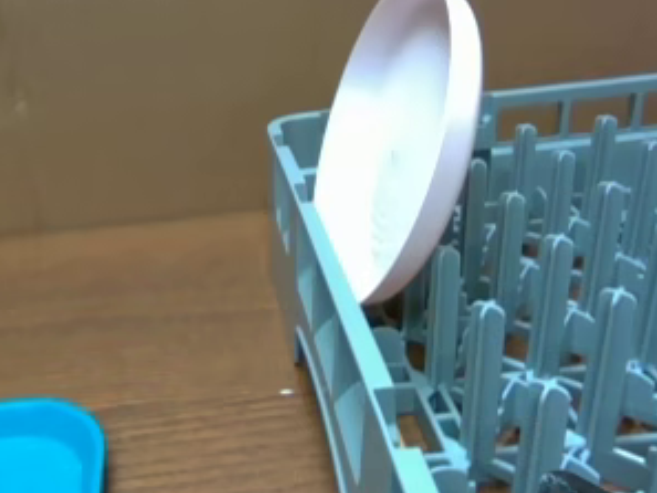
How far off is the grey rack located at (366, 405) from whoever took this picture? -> 0.243 meters, roughly.
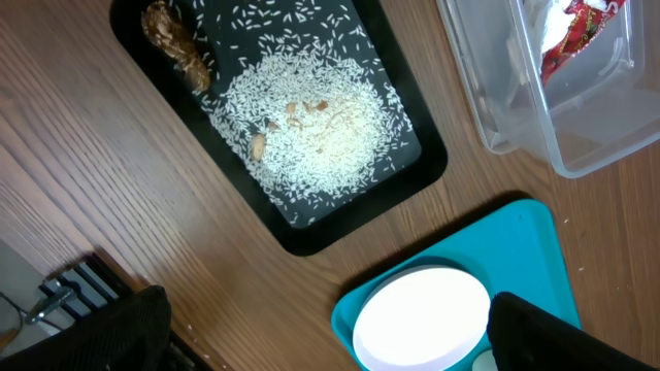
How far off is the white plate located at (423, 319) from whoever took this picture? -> 0.451 meters, roughly.
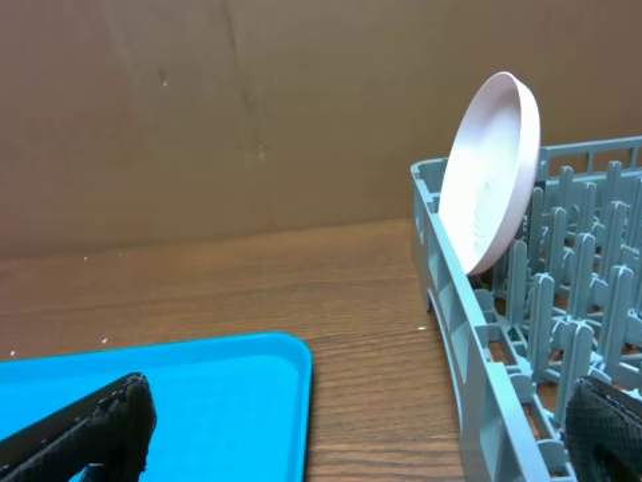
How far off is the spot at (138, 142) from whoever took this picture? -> 0.610 meters, roughly.
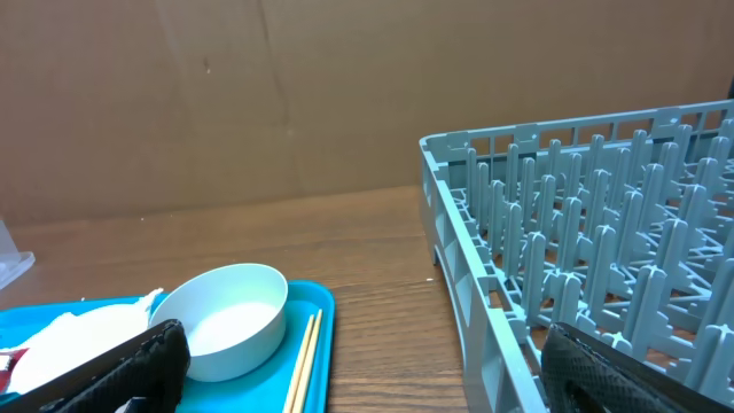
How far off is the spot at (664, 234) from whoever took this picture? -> 0.277 meters, roughly.
